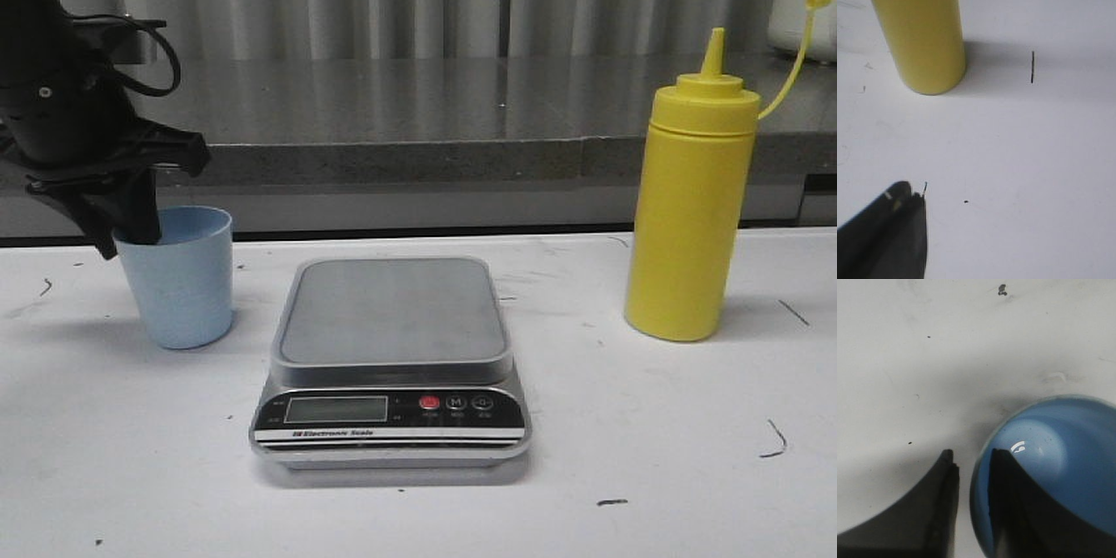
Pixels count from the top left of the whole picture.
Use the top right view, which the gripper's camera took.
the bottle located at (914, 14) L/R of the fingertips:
left
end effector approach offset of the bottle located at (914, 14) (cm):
17.8
